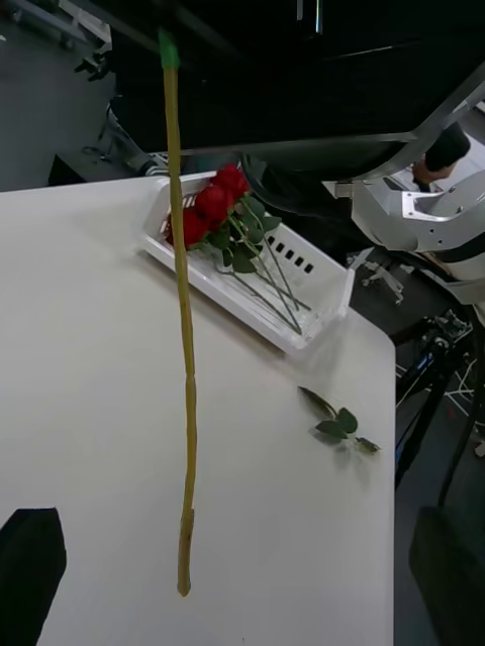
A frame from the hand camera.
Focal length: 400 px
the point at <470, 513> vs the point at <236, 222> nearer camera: the point at <236, 222>
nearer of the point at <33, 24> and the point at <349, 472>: the point at <349, 472>
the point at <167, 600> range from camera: 0.31 m
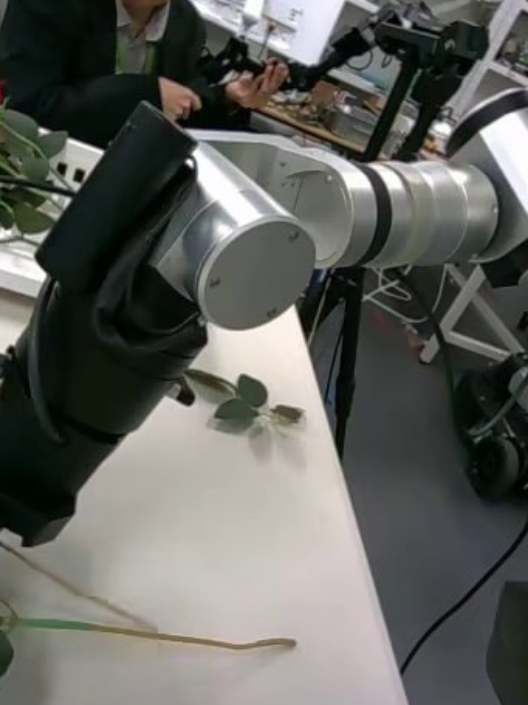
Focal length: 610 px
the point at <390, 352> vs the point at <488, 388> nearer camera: the point at <488, 388>
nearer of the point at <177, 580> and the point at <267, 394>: the point at <177, 580>
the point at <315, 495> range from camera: 0.59 m
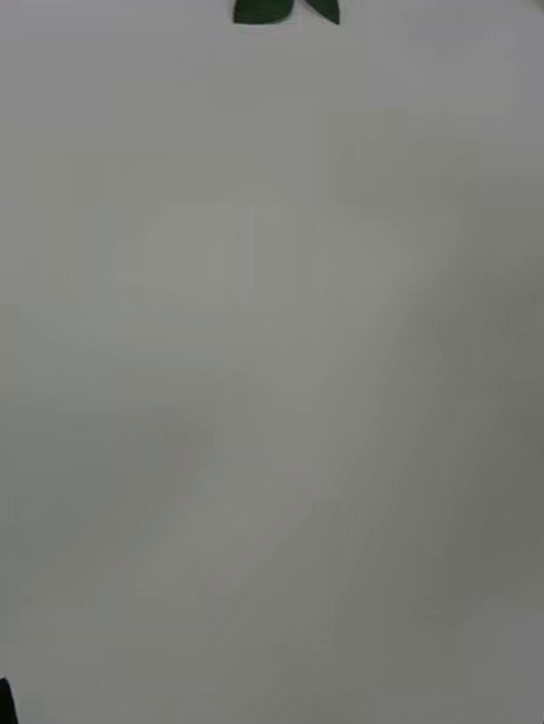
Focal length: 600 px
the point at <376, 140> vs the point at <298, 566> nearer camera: the point at <298, 566>
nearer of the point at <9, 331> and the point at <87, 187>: the point at <9, 331>
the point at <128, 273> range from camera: 0.34 m
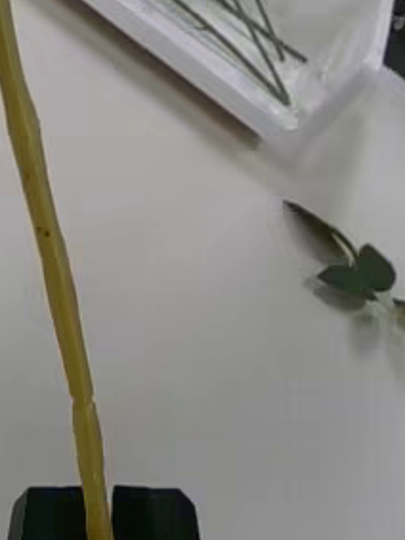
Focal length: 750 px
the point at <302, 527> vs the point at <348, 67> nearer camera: the point at <302, 527>
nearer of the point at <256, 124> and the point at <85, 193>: the point at <85, 193>
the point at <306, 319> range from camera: 0.55 m
